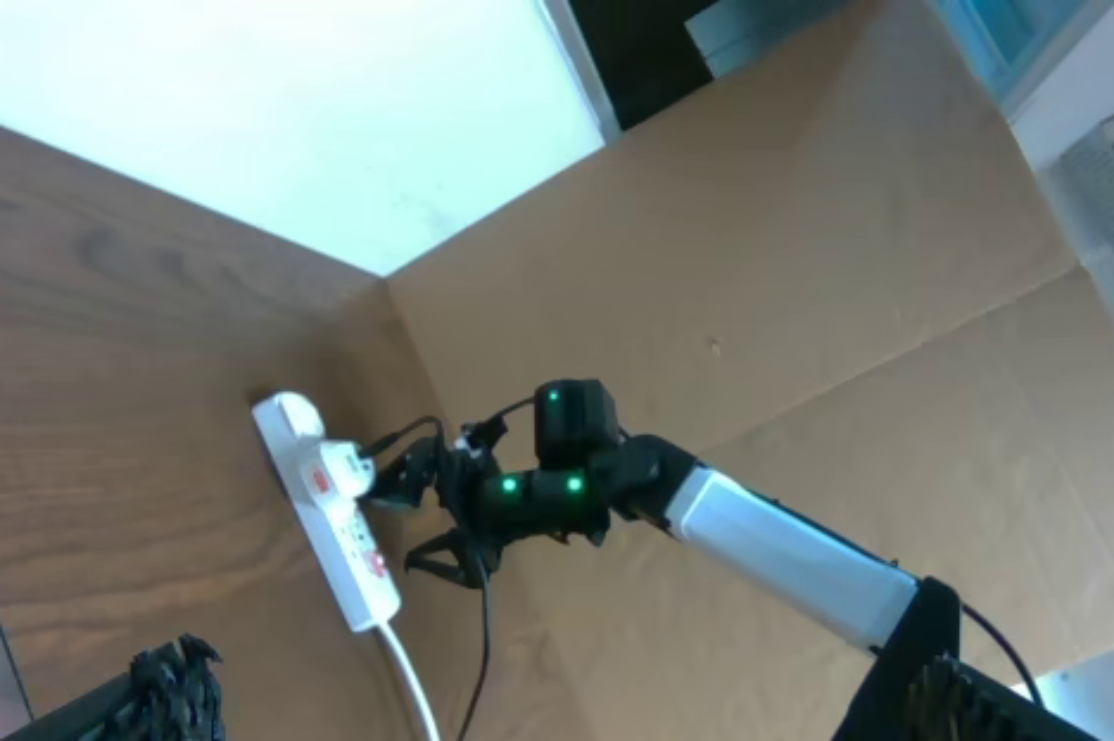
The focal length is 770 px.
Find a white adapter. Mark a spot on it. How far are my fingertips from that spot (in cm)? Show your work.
Where the fingertips would meet: pixel (557, 700), depth ~ 9.5 cm
White adapter: pixel (326, 473), depth ~ 60.9 cm
Ahead = object depth - fingertip depth = 60.9 - 9.5 = 51.4 cm
Right of the fingertips ~ -18.8 cm
Down from the fingertips ~ 0.3 cm
Distance = sqrt(ahead**2 + right**2 + down**2) = sqrt(51.4**2 + (-18.8)**2 + 0.3**2) = 54.7 cm
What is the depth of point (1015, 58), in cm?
238.5
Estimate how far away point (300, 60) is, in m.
0.60
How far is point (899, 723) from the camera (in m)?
0.45
